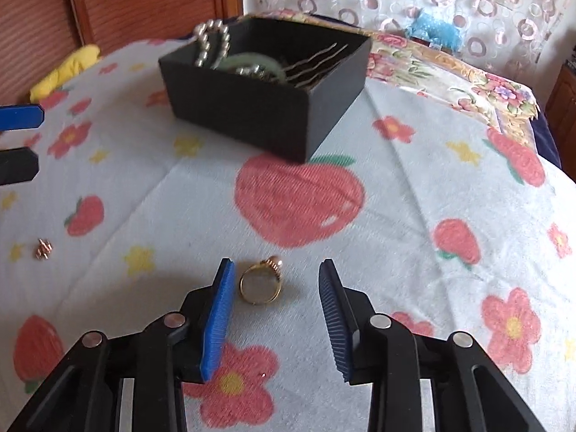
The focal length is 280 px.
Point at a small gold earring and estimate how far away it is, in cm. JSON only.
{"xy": [264, 274], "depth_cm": 13.3}
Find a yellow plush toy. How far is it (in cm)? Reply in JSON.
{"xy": [85, 57], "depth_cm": 48.6}
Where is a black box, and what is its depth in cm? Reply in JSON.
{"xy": [287, 120], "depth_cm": 16.1}
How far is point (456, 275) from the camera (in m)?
0.130
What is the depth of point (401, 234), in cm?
14.9
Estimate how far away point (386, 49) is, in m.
1.010
